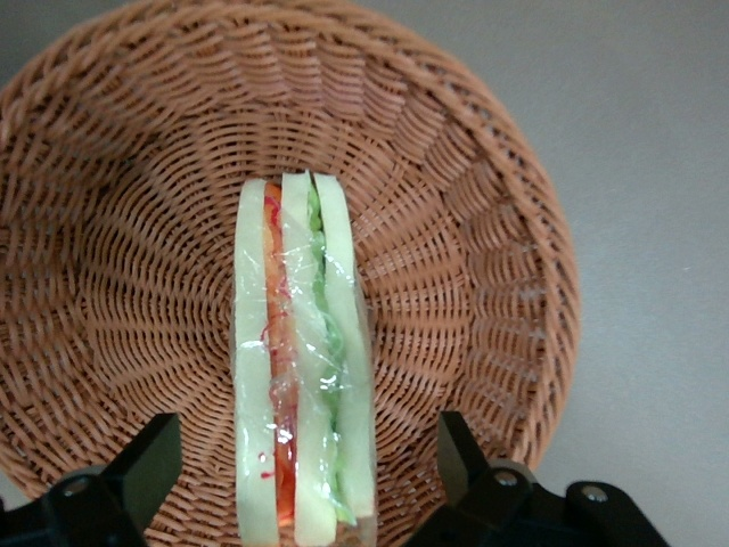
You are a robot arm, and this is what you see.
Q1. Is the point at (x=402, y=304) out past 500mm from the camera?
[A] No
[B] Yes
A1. A

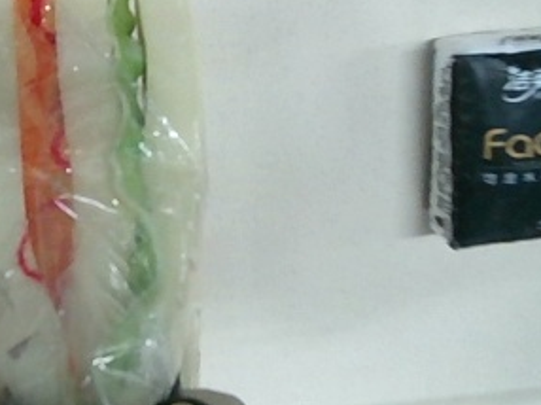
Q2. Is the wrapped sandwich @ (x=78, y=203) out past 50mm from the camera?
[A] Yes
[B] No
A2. A

